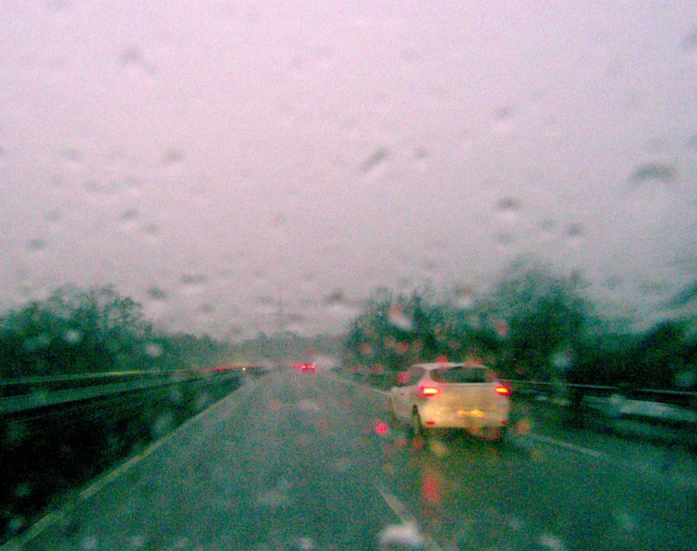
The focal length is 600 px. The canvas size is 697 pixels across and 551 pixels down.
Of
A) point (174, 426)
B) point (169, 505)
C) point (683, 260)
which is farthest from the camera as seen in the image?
point (683, 260)

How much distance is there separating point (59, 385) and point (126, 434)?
264cm

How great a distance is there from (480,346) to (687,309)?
2134cm

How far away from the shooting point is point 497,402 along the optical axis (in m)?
10.3

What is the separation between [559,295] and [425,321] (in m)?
18.7

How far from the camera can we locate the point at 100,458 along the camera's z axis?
849 cm

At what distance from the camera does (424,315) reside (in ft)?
188

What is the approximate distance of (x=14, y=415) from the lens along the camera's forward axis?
8156 millimetres

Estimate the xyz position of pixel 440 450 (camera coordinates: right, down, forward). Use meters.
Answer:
(1.53, 2.94, 10.09)

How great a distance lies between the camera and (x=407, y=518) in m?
5.73

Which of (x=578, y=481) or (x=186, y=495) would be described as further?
(x=578, y=481)

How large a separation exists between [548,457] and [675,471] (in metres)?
2.02

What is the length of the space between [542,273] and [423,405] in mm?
29937

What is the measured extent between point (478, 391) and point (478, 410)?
32cm

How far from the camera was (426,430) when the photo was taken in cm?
1024

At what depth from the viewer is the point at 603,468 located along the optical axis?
816 centimetres

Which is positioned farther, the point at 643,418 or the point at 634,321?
the point at 634,321

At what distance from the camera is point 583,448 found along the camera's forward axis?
10.1 meters

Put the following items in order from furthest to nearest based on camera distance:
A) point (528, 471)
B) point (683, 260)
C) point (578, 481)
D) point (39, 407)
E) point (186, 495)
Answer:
point (683, 260) → point (528, 471) → point (39, 407) → point (578, 481) → point (186, 495)

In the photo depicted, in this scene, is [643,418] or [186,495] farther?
[643,418]

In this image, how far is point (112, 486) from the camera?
23.1ft

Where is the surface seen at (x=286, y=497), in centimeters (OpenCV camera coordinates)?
(-72, 250, 651)

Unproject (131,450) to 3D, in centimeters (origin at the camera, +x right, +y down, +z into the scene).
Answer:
(-382, 303, 981)
